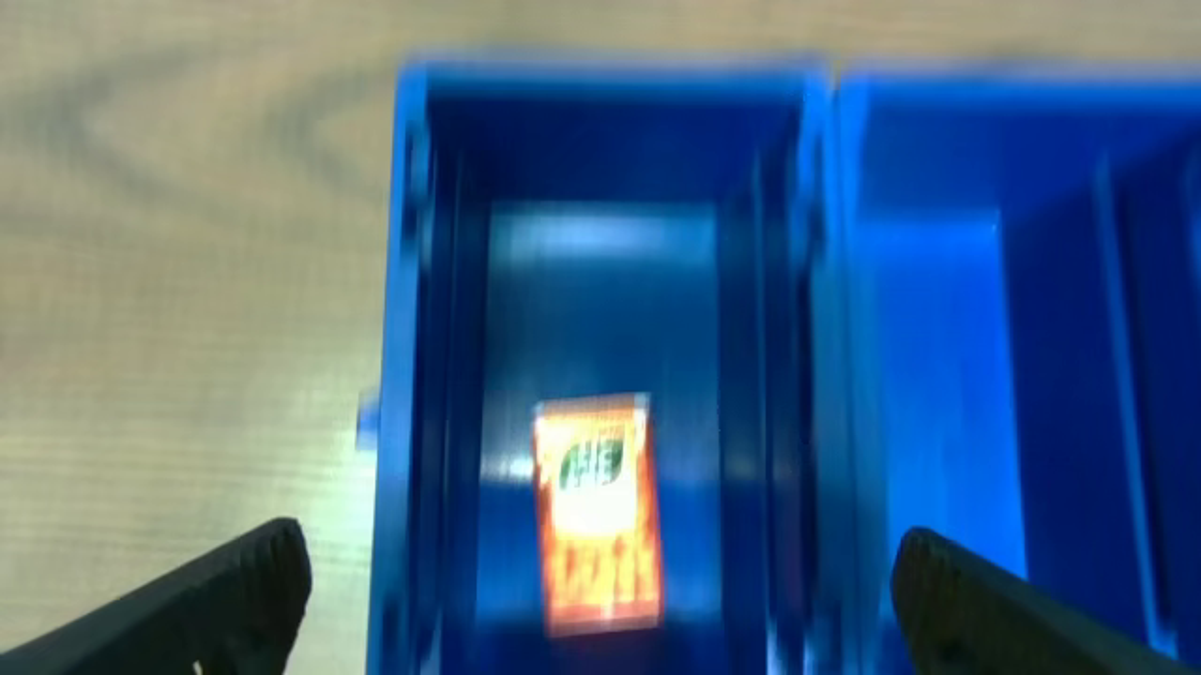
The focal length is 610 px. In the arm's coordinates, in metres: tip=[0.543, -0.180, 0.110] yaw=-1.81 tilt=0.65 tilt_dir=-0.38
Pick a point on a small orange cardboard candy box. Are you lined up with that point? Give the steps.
Small orange cardboard candy box: at (599, 510)
Going straight down, the gripper lands at: (576, 518)
Gap right in the picture ≈ 0.006 m
Gap up in the picture ≈ 0.002 m
Picture right, in the arm's axes = (cos(yaw), sin(yaw)) = (cos(-1.81), sin(-1.81)) = (-0.237, -0.972)
Picture up, in the arm's axes = (-sin(yaw), cos(yaw)) = (0.972, -0.237)
Move = gap right × picture right + gap up × picture up = 0.006 × (-0.237, -0.972) + 0.002 × (0.972, -0.237) = (0.001, -0.006) m
Target = tip + move = (0.543, -0.180) + (0.001, -0.006) = (0.544, -0.186) m
Distance to move = √(0.001² + (-0.006)²) = 0.006 m
Lined up (within 0.02 m)? 0.006 < 0.02, so yes
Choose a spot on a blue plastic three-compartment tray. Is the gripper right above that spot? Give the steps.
Blue plastic three-compartment tray: at (423, 282)
Going straight down, the gripper lands at: (576, 518)
Gap right in the picture ≈ -0.037 m
Gap up in the picture ≈ 0.053 m
Picture right, in the arm's axes = (cos(yaw), sin(yaw)) = (cos(-1.81), sin(-1.81)) = (-0.237, -0.972)
Picture up, in the arm's axes = (-sin(yaw), cos(yaw)) = (0.972, -0.237)
Move = gap right × picture right + gap up × picture up = -0.037 × (-0.237, -0.972) + 0.053 × (0.972, -0.237) = (0.060, 0.023) m
Target = tip + move = (0.543, -0.180) + (0.060, 0.023) = (0.603, -0.157) m
Distance to move = √(0.060² + 0.023²) = 0.064 m
Lined up (within 0.02 m)? 0.064 ≥ 0.02, so no
